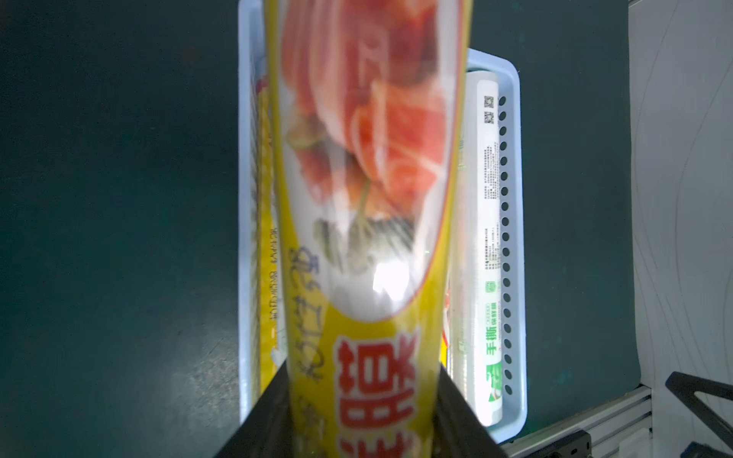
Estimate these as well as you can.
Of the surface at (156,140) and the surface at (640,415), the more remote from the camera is the surface at (640,415).
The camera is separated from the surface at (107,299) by 200 mm.
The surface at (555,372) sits 398 mm from the camera.
